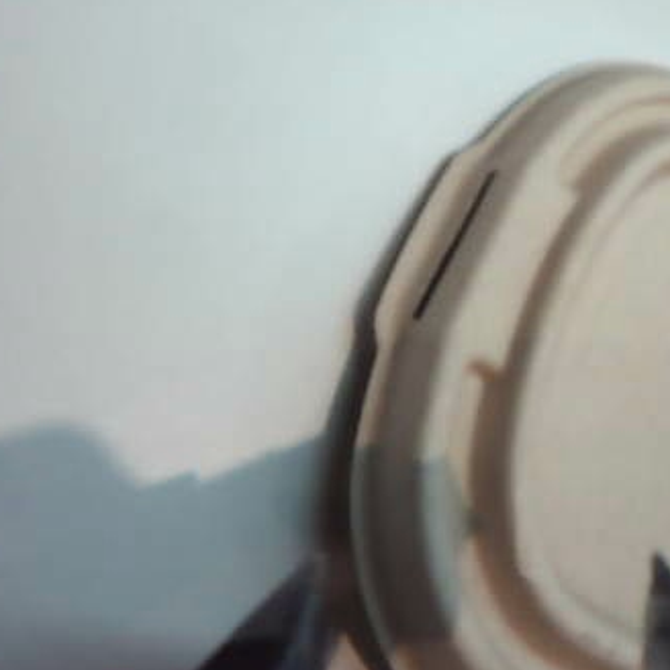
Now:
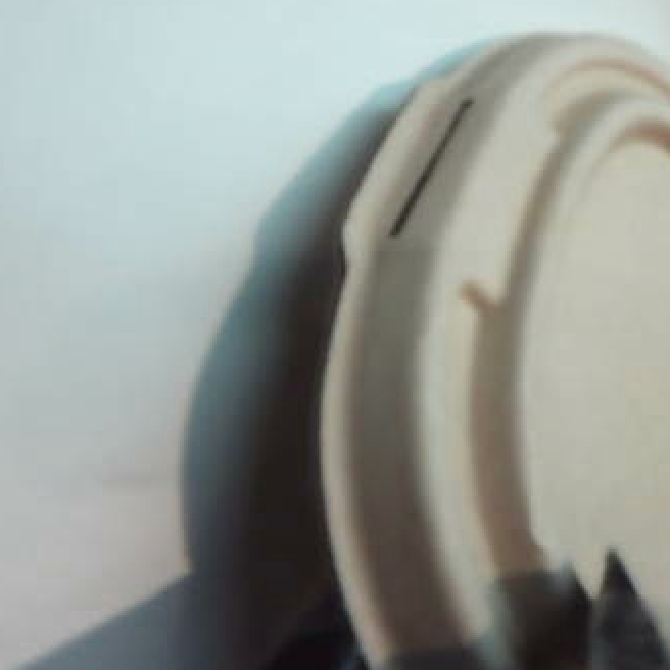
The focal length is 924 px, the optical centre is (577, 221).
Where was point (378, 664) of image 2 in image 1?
on the gripper
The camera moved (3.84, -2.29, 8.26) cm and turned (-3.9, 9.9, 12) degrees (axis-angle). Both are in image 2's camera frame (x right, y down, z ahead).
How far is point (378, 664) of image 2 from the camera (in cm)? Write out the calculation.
Same point in image 1: it moves with the camera, so can't triangulate
Depth: about 9.2 cm
